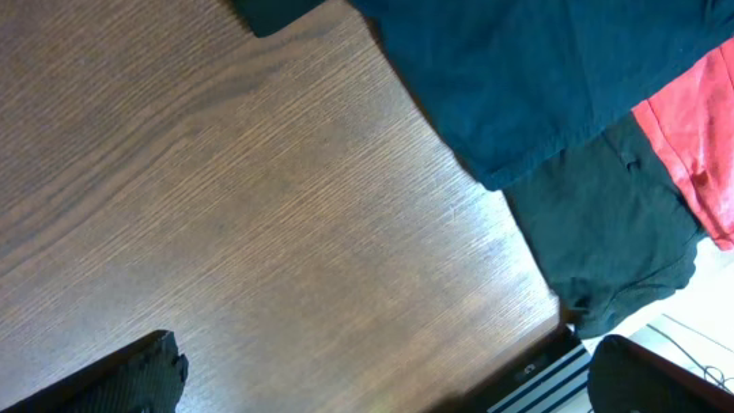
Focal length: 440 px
Estimate the camera's range to point column 169, row 135.
A: 137.4 cm
B: 45.1 cm
C: 78.7 cm
D: 25.8 cm
D
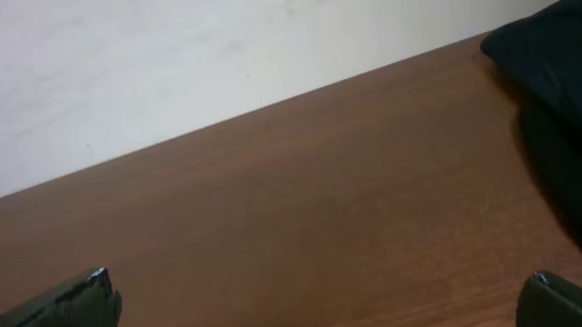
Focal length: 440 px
Estimate the camera's range to point column 419, row 70.
A: 56.7 cm
B: 31.6 cm
A
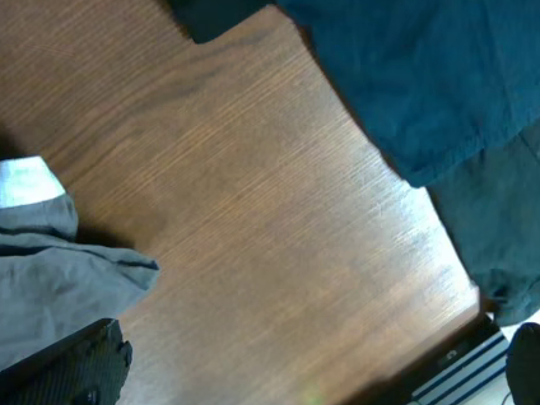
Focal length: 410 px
Estimate the camera's range to point column 339, row 208.
A: 65.0 cm
B: 293.7 cm
C: 138.2 cm
D: 30.6 cm
D
